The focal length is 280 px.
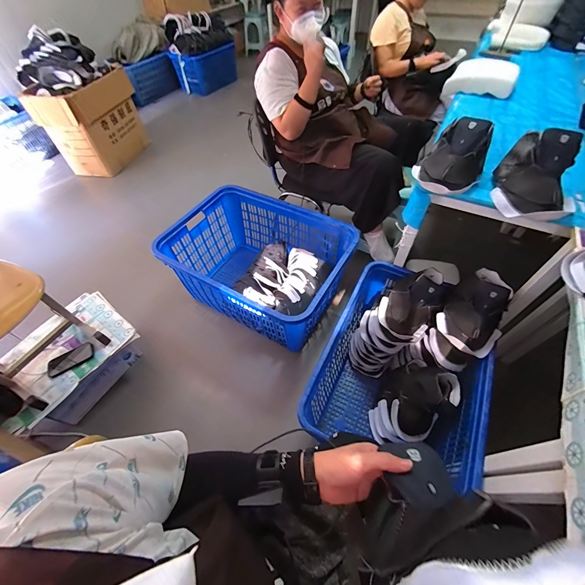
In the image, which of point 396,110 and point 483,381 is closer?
point 483,381

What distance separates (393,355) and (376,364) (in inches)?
3.44

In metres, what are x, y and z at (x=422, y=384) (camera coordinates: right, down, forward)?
(0.452, 0.319, 0.965)

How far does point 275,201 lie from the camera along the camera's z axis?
1461 millimetres

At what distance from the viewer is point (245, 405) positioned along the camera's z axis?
127.3 centimetres

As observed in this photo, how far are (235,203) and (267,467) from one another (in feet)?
4.625

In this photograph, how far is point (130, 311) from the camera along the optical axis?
6.105 feet

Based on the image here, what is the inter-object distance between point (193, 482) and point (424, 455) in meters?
0.342

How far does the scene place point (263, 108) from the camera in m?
1.216

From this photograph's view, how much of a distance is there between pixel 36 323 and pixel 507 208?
1.829 meters

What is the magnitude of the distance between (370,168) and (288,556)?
1251mm

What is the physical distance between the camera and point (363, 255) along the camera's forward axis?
62.63 inches

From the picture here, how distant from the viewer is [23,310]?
85.5cm

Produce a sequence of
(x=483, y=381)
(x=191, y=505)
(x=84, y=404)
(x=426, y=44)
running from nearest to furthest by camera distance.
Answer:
1. (x=191, y=505)
2. (x=483, y=381)
3. (x=84, y=404)
4. (x=426, y=44)

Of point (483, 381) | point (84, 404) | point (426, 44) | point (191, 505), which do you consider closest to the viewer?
point (191, 505)

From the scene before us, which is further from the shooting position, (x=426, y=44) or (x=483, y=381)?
(x=426, y=44)

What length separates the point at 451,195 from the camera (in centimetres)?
82.8

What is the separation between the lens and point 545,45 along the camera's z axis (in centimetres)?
158.8

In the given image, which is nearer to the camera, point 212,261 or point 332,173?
point 332,173

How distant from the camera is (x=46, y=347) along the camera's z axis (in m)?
1.129

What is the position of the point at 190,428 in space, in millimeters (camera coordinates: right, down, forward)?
(-444, 593, 1214)

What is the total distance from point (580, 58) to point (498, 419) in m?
2.015

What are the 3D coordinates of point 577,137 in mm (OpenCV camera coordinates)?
(733, -400, 717)
